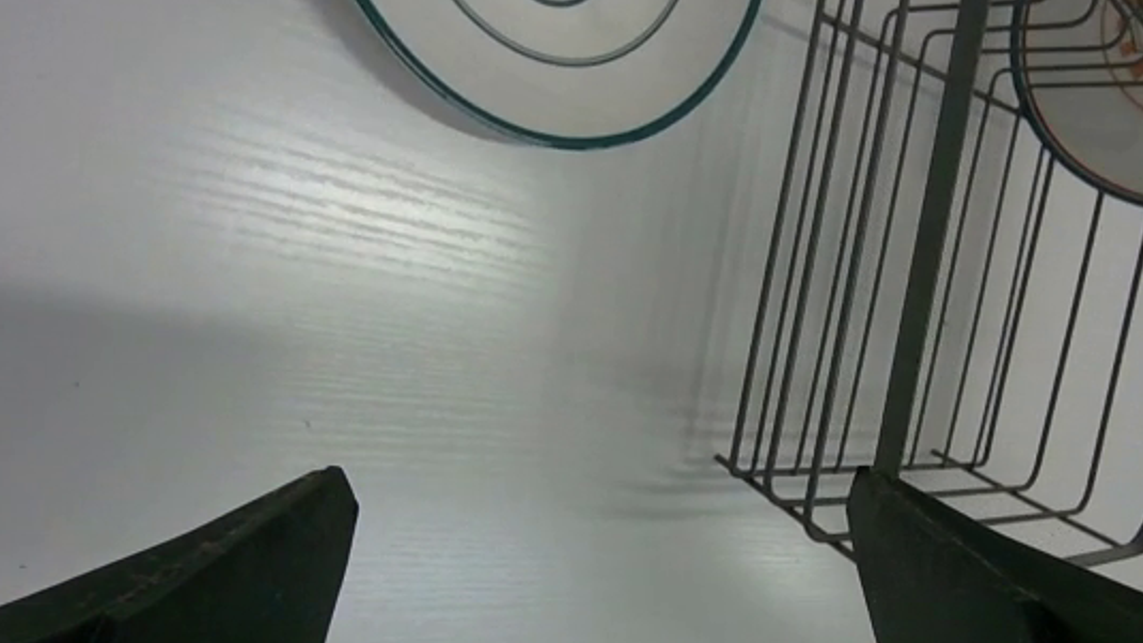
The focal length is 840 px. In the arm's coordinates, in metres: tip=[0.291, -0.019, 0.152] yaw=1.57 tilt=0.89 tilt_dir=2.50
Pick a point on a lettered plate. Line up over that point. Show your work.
Lettered plate: pixel (575, 5)
Spot straight below the gripper: (330, 367)
Offset right in the image: about 0.089 m
Offset up in the image: about 0.119 m
Image right, in the arm's axes = (cos(yaw), sin(yaw)) = (cos(1.57), sin(1.57)) = (0.001, 1.000)
Image up, in the arm's axes = (-sin(yaw), cos(yaw)) = (-1.000, 0.001)
Move = offset right * image right + offset up * image up = 0.089 * (0.001, 1.000) + 0.119 * (-1.000, 0.001) = (-0.119, 0.089) m
Target = tip + move = (0.291, -0.019) + (-0.119, 0.089) = (0.172, 0.070) m
Distance to move = sqrt((-0.119)^2 + 0.089^2) = 0.149 m
Lined up already (within 0.02 m)? 0.149 >= 0.02, so no
